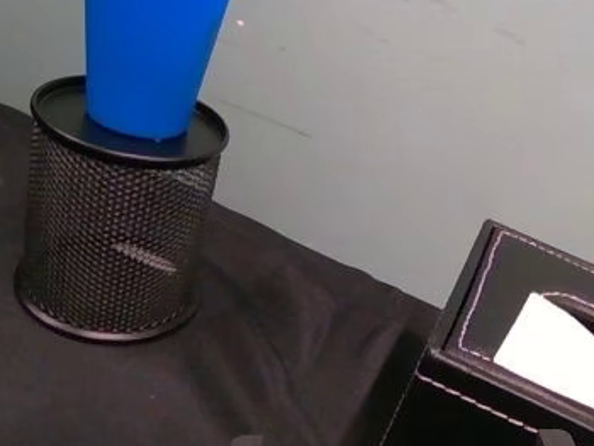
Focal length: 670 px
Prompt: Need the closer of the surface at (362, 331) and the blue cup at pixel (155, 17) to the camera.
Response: blue cup at pixel (155, 17)

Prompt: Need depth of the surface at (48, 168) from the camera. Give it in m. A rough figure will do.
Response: 0.28

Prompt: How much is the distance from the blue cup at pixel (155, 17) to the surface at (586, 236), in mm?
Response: 547

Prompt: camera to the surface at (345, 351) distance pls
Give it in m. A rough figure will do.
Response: 0.36

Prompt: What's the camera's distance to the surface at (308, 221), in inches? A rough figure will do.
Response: 31

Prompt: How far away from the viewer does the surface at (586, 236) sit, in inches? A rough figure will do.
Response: 26

